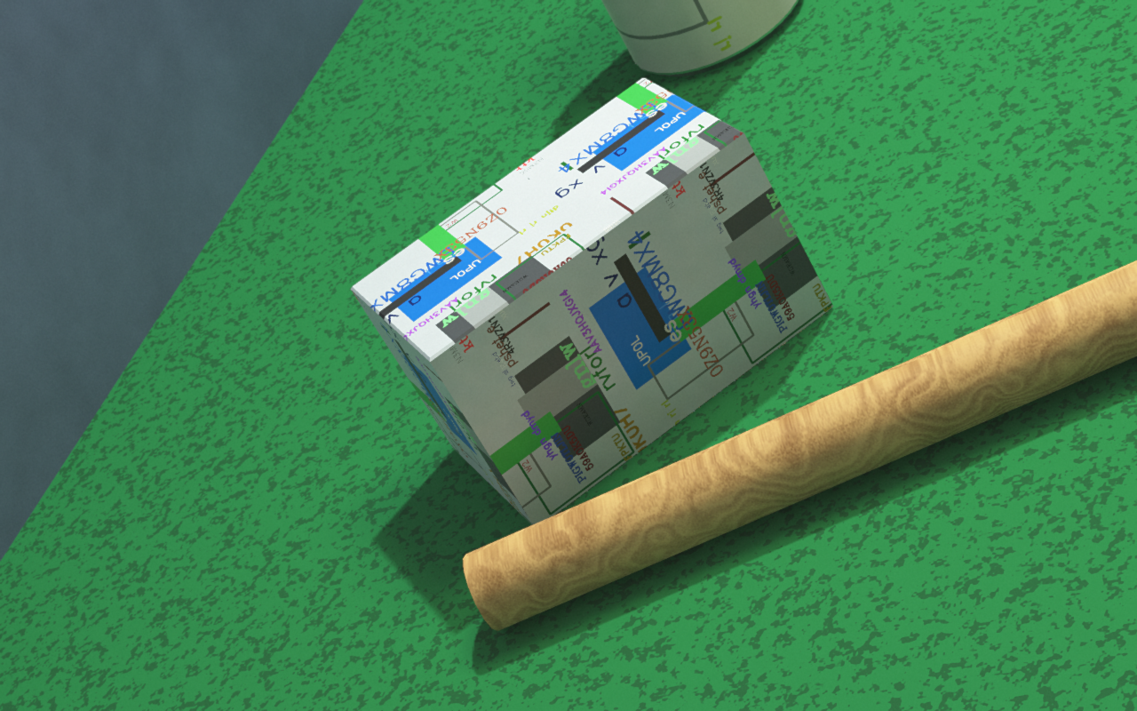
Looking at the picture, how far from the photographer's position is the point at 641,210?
77.0 cm

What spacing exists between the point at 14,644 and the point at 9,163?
0.196m

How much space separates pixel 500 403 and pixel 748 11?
0.255 metres

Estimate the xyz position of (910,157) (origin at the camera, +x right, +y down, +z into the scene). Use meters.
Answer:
(0.117, -0.068, 0.861)

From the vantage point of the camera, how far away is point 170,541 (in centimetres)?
89.1

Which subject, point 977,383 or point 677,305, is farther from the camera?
point 677,305

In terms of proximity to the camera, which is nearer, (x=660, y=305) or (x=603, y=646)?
(x=603, y=646)

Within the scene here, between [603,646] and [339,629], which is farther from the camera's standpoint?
[339,629]

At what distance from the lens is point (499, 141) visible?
39.84 inches

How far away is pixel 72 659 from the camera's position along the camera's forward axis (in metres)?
0.861

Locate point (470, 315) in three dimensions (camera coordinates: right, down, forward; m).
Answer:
(-0.030, -0.012, 0.766)

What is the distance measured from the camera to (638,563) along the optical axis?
0.742 metres

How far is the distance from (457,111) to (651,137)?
0.867ft

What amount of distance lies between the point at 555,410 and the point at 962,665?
17.4 centimetres

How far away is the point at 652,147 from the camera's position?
0.794m

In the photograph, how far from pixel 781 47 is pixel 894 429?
0.280 metres

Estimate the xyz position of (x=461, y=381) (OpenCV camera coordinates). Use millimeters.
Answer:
(-32, 8, 764)

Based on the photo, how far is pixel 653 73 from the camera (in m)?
0.987

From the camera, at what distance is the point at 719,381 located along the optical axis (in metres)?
0.804

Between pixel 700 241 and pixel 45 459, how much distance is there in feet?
1.020

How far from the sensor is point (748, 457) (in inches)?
28.77
